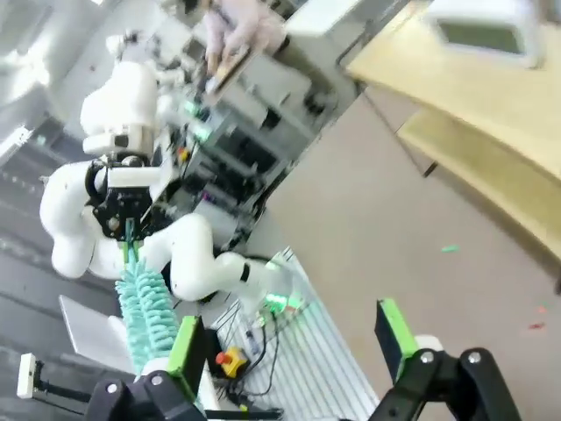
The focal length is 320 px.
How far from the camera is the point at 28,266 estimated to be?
2.589 m

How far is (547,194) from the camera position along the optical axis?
31.6cm

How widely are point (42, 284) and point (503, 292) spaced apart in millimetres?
3655

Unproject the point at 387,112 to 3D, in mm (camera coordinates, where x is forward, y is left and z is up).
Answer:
(832, -302, 297)

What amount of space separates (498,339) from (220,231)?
2.237 metres

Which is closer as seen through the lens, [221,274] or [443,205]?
[443,205]

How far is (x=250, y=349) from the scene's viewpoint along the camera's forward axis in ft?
3.269

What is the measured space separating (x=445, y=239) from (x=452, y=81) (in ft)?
1.200

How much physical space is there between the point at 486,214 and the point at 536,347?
10.84 inches

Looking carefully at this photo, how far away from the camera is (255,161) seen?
8.134 feet

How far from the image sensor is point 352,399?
2.269 feet

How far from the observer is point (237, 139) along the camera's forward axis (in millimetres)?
2575

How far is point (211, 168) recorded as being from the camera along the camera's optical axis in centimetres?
252.2

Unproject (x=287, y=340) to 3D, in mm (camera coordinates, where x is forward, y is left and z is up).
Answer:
(921, -21, -380)

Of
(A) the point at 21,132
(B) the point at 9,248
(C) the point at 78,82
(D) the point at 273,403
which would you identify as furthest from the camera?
(C) the point at 78,82

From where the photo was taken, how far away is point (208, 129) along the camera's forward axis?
216.5cm

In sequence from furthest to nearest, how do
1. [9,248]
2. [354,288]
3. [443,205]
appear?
[9,248] > [354,288] > [443,205]

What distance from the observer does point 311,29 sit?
4.799 ft

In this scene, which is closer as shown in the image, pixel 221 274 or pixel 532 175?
pixel 532 175

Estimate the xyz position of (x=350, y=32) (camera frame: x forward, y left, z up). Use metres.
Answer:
(1.456, -0.368, 0.985)

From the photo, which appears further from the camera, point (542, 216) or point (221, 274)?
point (221, 274)

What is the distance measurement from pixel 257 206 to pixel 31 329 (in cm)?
246.2

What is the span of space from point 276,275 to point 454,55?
0.802 meters
